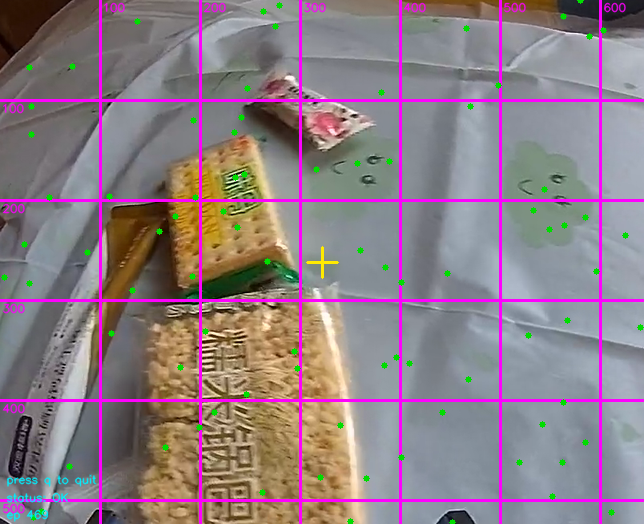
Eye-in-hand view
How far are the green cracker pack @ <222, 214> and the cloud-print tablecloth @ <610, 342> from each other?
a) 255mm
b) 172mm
b)
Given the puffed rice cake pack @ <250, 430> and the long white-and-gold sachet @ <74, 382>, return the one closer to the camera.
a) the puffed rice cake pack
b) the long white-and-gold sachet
a)
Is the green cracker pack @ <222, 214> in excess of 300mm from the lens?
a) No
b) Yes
a)
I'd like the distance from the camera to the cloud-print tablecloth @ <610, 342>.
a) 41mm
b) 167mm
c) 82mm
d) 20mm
b)
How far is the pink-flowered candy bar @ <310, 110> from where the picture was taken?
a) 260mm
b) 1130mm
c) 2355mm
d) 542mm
a)
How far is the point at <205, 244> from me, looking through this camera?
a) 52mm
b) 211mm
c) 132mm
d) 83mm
b)
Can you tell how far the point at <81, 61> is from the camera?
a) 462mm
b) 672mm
a)
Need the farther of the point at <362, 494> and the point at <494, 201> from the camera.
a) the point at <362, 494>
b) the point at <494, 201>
b)
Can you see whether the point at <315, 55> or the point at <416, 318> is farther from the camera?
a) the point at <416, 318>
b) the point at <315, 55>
b)
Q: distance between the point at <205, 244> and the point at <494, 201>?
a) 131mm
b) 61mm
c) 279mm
a)
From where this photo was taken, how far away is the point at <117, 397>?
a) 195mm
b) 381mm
a)
